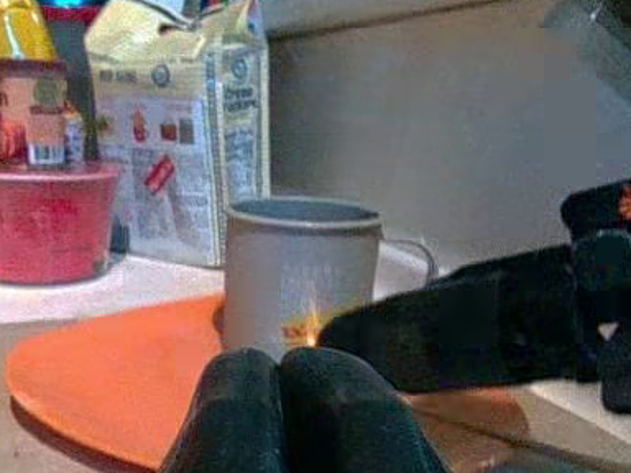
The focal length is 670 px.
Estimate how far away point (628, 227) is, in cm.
15.0
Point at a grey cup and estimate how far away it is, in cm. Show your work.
Location: (299, 252)
Opposite edges: (225, 276), (373, 280)
Size in pixels = √((373 - 225)² + (280 - 276)²) = 148 px
Actual size ≈ 7.0 cm
Distance = focal length · actual size / size in pixels = 670 · 7.0 / 148 = 31.7 cm
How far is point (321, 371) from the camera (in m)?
0.088
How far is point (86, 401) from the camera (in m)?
0.275
